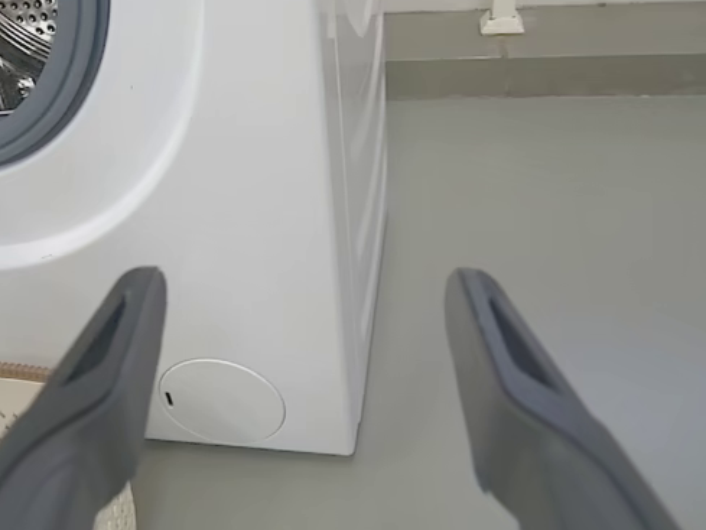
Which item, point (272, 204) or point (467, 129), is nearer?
point (272, 204)

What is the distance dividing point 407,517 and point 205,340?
203mm

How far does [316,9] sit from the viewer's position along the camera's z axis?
1.195ft

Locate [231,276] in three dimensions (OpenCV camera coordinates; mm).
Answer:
(-82, 7, 478)

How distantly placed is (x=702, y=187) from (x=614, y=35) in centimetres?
33.6

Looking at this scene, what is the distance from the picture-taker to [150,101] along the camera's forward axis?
419 millimetres

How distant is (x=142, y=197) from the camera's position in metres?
0.446

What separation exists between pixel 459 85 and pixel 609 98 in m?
0.222

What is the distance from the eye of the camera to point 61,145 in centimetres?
44.9

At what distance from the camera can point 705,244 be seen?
80.7cm

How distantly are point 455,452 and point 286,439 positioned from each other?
0.454 ft

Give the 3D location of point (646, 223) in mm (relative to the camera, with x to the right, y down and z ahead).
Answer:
(325, -50, 842)

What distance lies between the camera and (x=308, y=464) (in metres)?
0.606

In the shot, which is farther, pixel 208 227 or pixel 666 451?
pixel 666 451

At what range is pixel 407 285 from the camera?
77.4cm

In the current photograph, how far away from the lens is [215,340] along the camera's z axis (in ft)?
1.701

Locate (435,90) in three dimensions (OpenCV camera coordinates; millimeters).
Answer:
(125, -269, 1097)

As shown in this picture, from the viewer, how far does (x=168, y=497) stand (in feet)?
1.925

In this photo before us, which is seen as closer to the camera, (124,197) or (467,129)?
(124,197)

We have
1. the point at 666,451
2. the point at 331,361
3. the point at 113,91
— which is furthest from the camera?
the point at 666,451

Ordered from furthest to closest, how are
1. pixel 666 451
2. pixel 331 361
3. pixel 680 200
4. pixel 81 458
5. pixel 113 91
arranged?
pixel 680 200 > pixel 666 451 > pixel 331 361 > pixel 113 91 > pixel 81 458

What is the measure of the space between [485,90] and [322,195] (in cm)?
73.9

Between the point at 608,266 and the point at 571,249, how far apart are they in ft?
0.145
